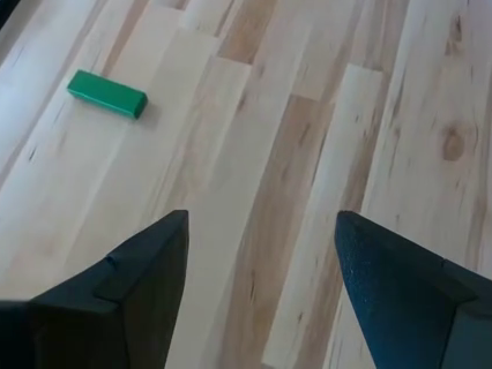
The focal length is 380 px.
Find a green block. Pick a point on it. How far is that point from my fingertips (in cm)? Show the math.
Where the fingertips would meet: pixel (269, 230), depth ≈ 11.0 cm
Green block: pixel (107, 93), depth ≈ 35.4 cm
Ahead = object depth - fingertip depth = 35.4 - 11.0 = 24.4 cm
Right of the fingertips ≈ -13.0 cm
Down from the fingertips ≈ -8.6 cm
Straight-line distance = √(ahead² + right² + down²) = √(24.4² + (-13.0)² + (-8.6)²) = 29.0 cm
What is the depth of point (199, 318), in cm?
29.5
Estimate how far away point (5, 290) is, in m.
0.31
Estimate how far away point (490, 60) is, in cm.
36.3
